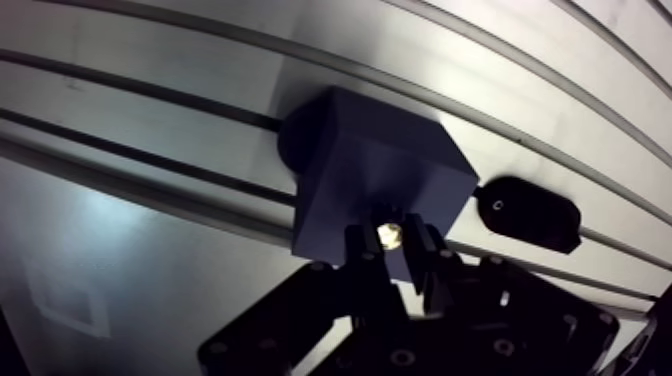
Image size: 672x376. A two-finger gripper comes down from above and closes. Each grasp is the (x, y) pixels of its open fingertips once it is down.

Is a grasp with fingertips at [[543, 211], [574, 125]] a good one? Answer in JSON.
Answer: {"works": false, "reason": "finger_hits_object"}

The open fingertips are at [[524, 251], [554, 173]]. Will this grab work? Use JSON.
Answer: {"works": true}

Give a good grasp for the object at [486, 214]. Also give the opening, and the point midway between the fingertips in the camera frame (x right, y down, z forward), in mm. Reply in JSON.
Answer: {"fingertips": [[520, 245], [551, 176]], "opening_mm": 65, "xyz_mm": [165, 16, 262]}

